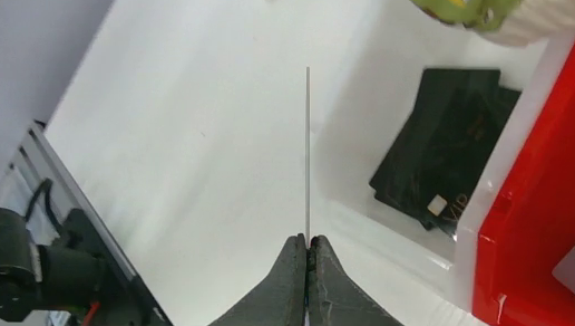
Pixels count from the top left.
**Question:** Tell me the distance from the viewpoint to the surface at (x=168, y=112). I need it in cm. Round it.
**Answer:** Looks like 52 centimetres.

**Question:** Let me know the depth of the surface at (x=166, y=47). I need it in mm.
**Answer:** That's 553 millimetres.

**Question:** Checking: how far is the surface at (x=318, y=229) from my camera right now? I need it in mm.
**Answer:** The surface at (x=318, y=229) sits about 360 millimetres away.

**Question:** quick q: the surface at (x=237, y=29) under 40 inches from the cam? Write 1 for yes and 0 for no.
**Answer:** 1

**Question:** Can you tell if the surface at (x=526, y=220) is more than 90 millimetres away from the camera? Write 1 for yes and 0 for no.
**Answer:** 1

